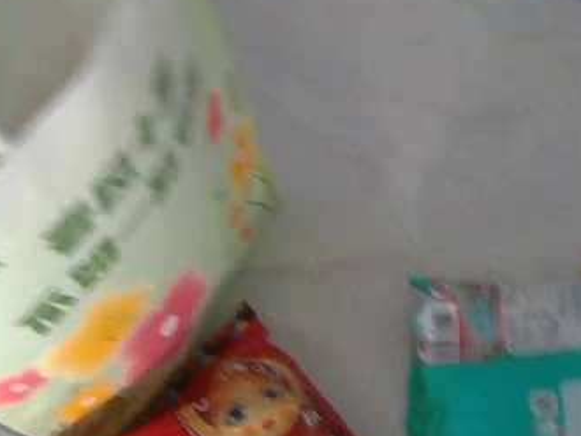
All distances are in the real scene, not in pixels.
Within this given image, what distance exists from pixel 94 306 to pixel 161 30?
0.364ft

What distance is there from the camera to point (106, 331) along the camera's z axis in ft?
0.997

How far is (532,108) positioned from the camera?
1.610 feet

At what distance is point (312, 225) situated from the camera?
0.474m

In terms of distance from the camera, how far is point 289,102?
0.532 meters

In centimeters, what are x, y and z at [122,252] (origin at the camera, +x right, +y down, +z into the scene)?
(-6.5, 1.4, 28.0)

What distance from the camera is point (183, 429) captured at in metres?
0.341

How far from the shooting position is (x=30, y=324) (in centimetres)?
26.1

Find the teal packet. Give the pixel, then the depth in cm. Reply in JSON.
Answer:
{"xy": [543, 396], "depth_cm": 35.3}

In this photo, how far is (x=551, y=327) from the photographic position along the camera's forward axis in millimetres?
365

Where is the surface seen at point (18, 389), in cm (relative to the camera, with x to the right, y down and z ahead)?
(-10.9, 7.0, 29.1)

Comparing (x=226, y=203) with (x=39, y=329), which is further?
(x=226, y=203)

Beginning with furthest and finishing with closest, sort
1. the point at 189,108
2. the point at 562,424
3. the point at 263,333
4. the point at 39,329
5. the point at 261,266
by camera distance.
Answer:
the point at 261,266 → the point at 263,333 → the point at 562,424 → the point at 189,108 → the point at 39,329

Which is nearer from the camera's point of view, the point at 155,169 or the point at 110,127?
the point at 110,127

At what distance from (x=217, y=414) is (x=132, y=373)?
4.6 cm

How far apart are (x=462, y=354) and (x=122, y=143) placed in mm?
229

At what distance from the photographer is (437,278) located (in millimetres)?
437

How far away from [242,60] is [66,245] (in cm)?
34.4
